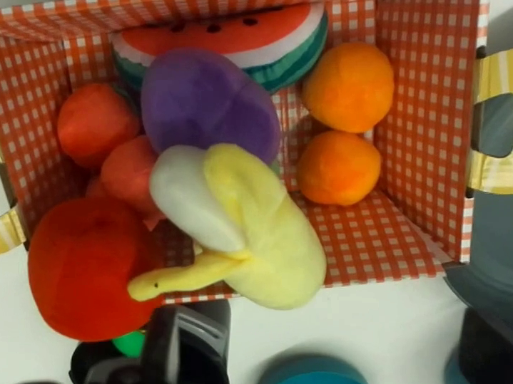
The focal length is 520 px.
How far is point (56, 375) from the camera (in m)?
0.48
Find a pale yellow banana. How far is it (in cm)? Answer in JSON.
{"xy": [280, 250], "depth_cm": 26.0}
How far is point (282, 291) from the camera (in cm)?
27.8
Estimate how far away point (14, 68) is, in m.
0.29
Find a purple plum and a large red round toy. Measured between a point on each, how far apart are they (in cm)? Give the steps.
Purple plum: pixel (206, 106), depth ≈ 26.0 cm
Large red round toy: pixel (85, 271), depth ≈ 26.5 cm
Offset in the image plane ≈ 10.3 cm
Depth offset = 26.5 - 26.0 = 0.5 cm
Distance = sqrt(offset in the image plane^2 + depth offset^2) = sqrt(10.3^2 + 0.5^2) = 10.3 cm
